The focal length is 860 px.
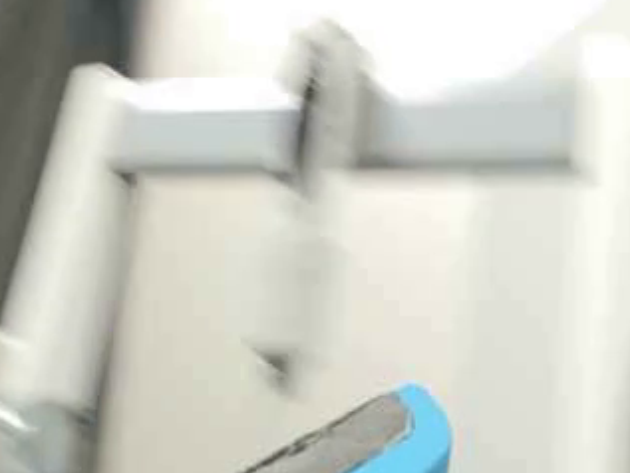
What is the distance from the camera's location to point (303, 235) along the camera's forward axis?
0.41 m

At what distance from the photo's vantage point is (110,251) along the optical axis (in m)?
0.45

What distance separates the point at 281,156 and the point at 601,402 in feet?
0.60

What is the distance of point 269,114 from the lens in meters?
0.43

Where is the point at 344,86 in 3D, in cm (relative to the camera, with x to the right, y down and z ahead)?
(1.5, -7.5, 44.0)

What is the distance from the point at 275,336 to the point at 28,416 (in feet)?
0.41

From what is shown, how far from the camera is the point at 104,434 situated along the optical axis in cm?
122.1

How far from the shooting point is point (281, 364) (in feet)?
1.31

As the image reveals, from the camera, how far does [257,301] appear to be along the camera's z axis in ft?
1.34

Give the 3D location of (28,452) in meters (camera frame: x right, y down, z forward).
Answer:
(-0.135, 0.102, 0.399)

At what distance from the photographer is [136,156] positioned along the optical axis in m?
0.45

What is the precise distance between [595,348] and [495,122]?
0.14 meters

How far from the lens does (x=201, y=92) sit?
0.45 metres

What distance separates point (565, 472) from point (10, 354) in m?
0.27

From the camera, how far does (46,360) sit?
1.370 ft

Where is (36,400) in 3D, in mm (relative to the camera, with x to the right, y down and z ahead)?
(-134, 79, 410)
